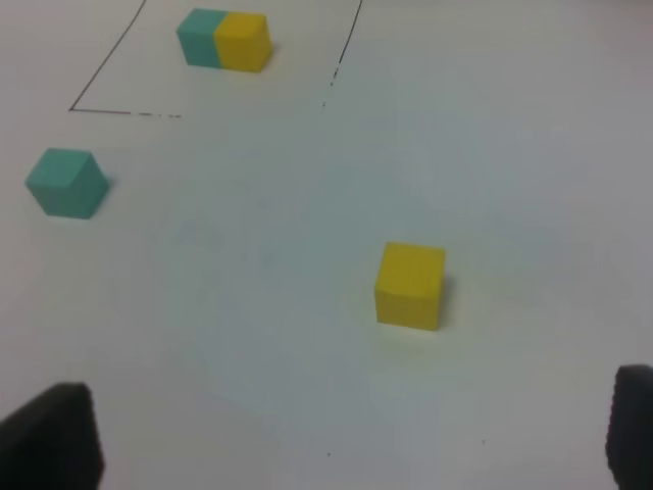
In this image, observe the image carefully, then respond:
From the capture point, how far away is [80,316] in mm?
441

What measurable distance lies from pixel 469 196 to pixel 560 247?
0.077m

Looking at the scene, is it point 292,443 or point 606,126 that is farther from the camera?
point 606,126

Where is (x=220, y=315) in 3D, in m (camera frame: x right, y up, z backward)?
(-0.074, -0.048, -0.429)

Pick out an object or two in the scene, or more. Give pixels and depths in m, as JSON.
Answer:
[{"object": "loose yellow cube", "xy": [409, 285], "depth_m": 0.385}, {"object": "loose teal cube", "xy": [66, 183], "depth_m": 0.472}]

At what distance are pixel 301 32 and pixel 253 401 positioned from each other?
1.329 ft

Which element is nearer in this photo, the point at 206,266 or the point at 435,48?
the point at 206,266

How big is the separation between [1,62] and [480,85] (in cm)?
49.1

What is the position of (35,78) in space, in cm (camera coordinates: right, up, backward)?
(-29.6, 16.9, -63.4)

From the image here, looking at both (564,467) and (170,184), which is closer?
(564,467)

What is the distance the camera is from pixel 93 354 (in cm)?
41.9

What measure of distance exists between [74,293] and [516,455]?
31.8 cm

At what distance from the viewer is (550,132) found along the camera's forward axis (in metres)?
0.511

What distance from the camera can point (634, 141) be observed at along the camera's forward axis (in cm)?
49.5

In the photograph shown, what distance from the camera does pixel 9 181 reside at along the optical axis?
539 mm

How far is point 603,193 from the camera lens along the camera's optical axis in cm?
46.4

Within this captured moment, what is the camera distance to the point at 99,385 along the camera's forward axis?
40.4 cm

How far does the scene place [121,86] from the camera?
0.610 m
